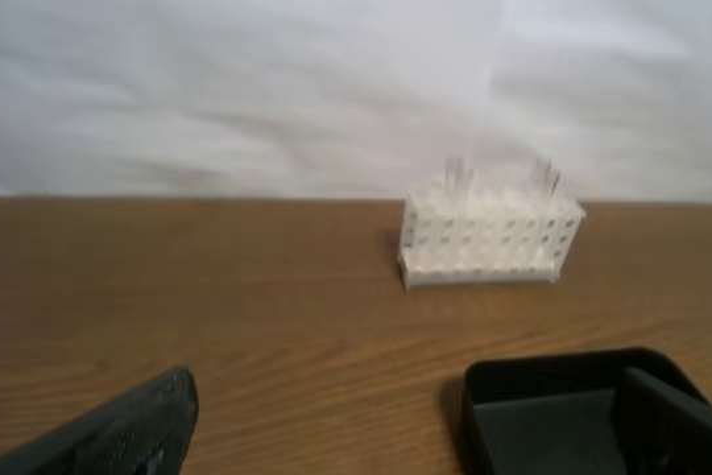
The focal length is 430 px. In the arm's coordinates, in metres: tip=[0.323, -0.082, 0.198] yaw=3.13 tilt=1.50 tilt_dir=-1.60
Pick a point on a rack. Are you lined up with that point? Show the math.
Rack: at (488, 240)
Where the gripper would land, going straight down: below the picture
Error right in the picture ≈ 0.089 m
Error up in the picture ≈ 0.319 m
Picture right, in the arm's axes = (cos(yaw), sin(yaw)) = (cos(3.13), sin(3.13)) = (-1.000, 0.012)
Picture up, in the arm's axes = (-sin(yaw), cos(yaw)) = (-0.012, -1.000)
Move = error right × picture right + error up × picture up = 0.089 × (-1.000, 0.012) + 0.319 × (-0.012, -1.000) = (-0.093, -0.318) m
Target = tip + move = (0.323, -0.082) + (-0.093, -0.318) = (0.230, -0.400) m
Length of the move = √((-0.093)² + (-0.318)²) = 0.331 m
Lined up (within 0.02 m)? 0.331 ≥ 0.02, so no
